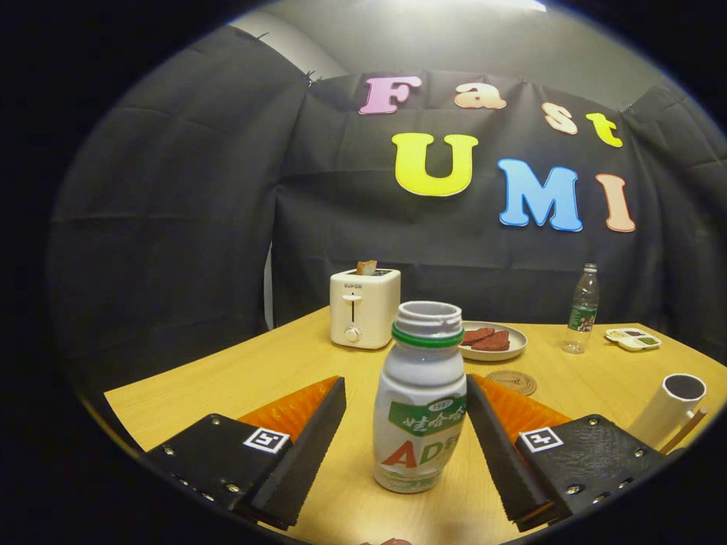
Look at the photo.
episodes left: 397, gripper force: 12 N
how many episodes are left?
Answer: 397 episodes
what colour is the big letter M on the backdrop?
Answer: The letter M is blue.
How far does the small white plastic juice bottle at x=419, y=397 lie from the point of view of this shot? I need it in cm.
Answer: 10.5 cm.
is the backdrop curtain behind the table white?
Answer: No, the backdrop curtain is black.
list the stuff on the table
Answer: Toaster with bread, white bottle, clear bottle, plate of red slices, coaster, divided dish, mug
